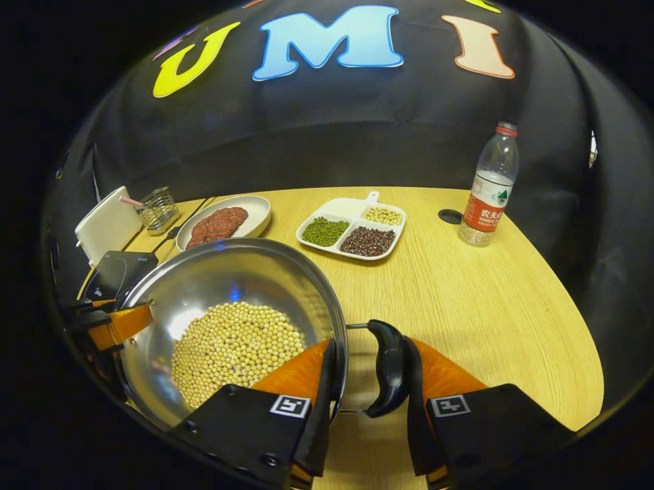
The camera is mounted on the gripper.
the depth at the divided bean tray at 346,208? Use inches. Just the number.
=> 15.9
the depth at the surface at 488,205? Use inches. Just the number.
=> 9.7
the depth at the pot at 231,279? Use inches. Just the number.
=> 9.4
